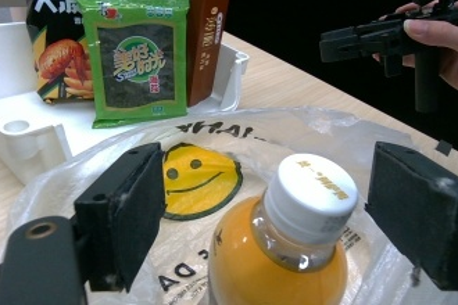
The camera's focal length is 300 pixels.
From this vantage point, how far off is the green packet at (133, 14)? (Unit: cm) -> About 31.4 cm from the camera.
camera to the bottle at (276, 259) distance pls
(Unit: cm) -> Estimated at 11.0 cm.
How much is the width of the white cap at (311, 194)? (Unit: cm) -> Roughly 2.8 cm.
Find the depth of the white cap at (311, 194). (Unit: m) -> About 0.099 m from the camera.
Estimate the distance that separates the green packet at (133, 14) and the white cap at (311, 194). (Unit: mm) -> approx 295 mm
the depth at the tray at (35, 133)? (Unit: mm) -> Approximately 214 mm.
